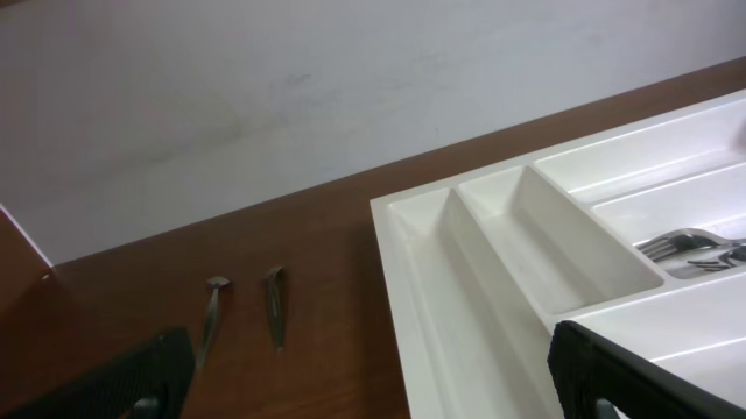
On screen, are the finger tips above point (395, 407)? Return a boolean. True
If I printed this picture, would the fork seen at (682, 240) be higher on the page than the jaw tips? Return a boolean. True
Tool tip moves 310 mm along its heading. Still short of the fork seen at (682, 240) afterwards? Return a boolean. False
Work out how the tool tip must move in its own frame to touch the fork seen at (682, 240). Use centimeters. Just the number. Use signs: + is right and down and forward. [+25.8, +8.8, +20.0]
